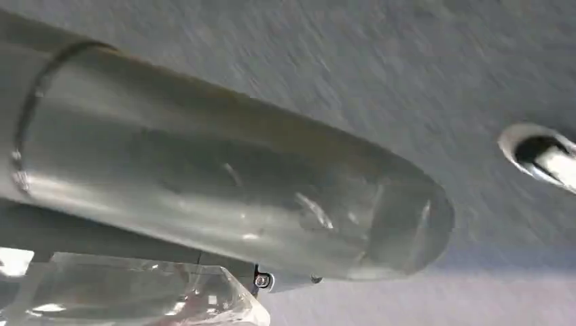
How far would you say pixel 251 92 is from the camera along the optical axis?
2.341 ft

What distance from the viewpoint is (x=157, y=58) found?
2.397ft
